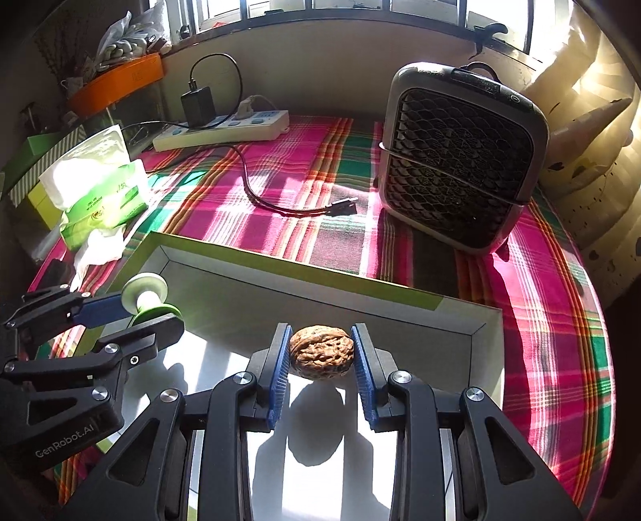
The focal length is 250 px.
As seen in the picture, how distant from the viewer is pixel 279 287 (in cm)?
15.4

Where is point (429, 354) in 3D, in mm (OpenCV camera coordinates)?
(66, 51, 130)

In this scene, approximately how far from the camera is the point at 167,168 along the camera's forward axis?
0.296 m

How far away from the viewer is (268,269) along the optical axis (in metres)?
0.144

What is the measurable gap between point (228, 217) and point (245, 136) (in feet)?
0.589

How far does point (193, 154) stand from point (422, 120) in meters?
0.326

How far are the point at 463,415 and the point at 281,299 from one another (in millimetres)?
123

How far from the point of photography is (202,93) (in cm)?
29.6

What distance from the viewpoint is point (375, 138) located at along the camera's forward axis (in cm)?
31.4

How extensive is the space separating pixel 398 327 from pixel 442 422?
0.080m

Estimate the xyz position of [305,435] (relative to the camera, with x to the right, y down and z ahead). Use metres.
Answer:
(-0.007, 0.087, 0.108)

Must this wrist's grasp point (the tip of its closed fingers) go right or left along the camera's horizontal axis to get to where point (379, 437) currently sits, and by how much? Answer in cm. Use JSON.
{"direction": "right", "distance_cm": 3.1}

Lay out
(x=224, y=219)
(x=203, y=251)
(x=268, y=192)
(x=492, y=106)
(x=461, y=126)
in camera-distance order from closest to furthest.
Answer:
1. (x=492, y=106)
2. (x=461, y=126)
3. (x=203, y=251)
4. (x=224, y=219)
5. (x=268, y=192)

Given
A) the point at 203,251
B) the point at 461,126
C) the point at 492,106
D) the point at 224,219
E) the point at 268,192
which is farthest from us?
the point at 268,192

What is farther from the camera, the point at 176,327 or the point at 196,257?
the point at 196,257

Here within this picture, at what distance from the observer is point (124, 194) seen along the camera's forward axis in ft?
0.668

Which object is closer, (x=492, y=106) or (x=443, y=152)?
(x=492, y=106)

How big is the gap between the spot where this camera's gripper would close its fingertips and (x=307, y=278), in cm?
3.3

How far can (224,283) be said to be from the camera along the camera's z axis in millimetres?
167

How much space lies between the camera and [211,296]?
16.1cm

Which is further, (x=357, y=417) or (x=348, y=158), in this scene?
(x=348, y=158)

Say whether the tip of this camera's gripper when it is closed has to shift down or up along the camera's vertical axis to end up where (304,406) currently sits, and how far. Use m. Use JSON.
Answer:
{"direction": "down", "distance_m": 0.037}

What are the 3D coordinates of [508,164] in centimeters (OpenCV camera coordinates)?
(11.6, -6.3, 10.6)

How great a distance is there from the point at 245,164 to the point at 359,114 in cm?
25.4

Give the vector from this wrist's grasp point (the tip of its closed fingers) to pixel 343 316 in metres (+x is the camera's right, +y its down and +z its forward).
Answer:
(0.014, -0.008, 0.018)

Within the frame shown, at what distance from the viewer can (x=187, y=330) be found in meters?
0.145

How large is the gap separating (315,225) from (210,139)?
26.7cm
